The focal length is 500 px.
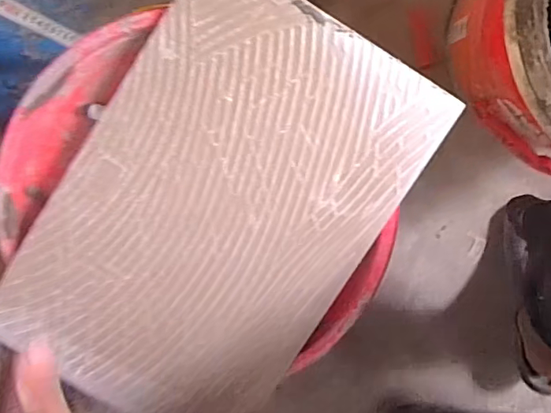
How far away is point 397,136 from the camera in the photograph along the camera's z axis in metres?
0.37

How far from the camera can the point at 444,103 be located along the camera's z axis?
0.36m

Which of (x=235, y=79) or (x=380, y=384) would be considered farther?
(x=380, y=384)

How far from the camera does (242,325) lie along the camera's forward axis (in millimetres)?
415

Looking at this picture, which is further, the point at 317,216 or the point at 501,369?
the point at 501,369

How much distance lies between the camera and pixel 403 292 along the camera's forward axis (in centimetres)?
76.3

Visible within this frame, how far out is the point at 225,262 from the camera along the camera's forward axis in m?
0.40

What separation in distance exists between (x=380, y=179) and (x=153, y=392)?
24.3 cm

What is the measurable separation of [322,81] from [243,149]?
78 mm

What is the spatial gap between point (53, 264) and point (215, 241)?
0.401 ft

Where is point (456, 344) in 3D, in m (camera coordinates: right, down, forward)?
(0.285, 0.212, 0.786)

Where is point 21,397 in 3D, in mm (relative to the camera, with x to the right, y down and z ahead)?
(-147, 111, 330)

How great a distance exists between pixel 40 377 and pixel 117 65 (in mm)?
220

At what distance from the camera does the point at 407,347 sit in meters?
0.79

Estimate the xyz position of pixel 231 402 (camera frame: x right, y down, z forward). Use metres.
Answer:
(-0.032, 0.154, 0.427)

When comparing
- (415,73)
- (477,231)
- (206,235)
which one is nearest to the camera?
(415,73)

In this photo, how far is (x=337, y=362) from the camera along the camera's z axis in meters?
0.78

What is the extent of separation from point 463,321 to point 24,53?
764mm

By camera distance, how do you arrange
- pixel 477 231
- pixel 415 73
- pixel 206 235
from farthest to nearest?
1. pixel 477 231
2. pixel 206 235
3. pixel 415 73

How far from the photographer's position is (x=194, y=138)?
1.261 feet

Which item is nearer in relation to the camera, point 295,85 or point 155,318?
point 295,85

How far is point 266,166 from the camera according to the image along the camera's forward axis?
1.262ft

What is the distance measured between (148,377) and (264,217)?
0.16 m
